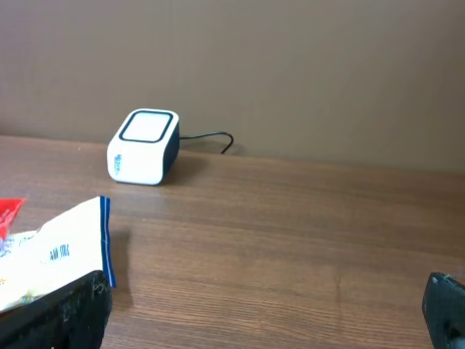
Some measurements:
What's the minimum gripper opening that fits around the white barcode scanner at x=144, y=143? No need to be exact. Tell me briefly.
For the white barcode scanner at x=144, y=143, the width is 107mm.
